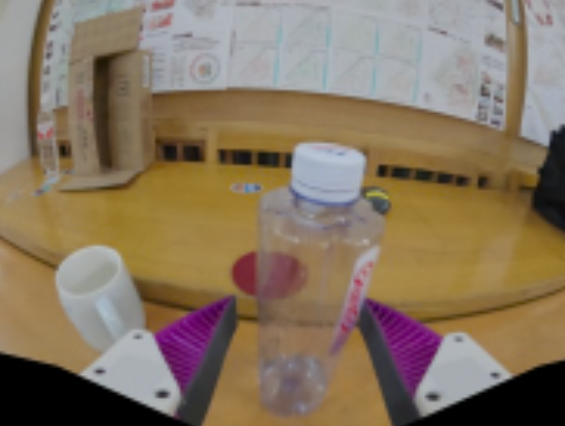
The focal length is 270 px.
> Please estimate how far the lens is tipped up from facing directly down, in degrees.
63
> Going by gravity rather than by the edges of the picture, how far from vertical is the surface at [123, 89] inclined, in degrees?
1
